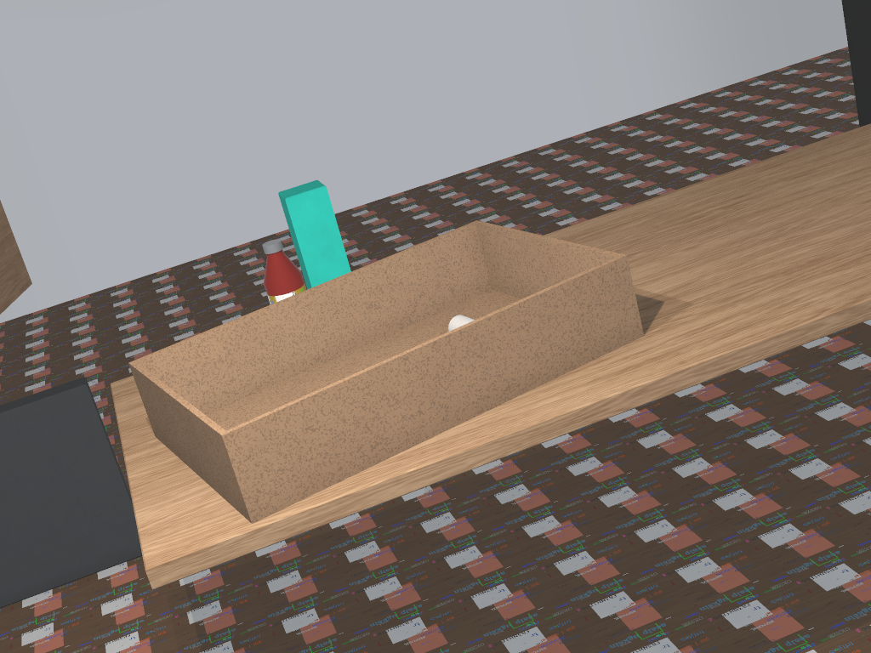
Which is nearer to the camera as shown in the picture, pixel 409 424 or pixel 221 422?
pixel 409 424

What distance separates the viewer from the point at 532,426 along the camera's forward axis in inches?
62.94

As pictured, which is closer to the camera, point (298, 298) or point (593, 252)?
point (593, 252)

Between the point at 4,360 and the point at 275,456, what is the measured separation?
4.260m

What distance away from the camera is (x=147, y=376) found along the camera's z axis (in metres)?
1.764

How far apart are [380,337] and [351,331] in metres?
0.052

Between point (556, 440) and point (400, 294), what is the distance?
1523mm

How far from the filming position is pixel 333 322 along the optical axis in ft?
6.480

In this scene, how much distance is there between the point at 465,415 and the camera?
165.4cm

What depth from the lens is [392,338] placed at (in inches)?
78.90

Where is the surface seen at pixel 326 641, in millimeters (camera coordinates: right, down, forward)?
(-240, 691, 2822)

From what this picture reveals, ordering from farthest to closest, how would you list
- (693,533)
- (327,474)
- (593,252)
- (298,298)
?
(693,533) > (298,298) > (593,252) > (327,474)

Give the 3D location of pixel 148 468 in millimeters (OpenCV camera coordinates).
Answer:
(-397, 196, 1777)

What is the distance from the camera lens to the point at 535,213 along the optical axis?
5.510 m

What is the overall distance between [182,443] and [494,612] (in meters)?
1.228

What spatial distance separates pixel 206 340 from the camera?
1.881 metres

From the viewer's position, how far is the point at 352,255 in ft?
18.455

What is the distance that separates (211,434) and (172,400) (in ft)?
0.497

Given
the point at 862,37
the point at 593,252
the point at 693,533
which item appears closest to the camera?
the point at 593,252

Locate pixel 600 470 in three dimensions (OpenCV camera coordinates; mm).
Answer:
(416, 362, 3231)

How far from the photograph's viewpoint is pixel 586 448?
3363 mm

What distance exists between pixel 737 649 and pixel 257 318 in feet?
3.837

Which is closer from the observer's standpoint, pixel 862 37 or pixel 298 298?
pixel 298 298
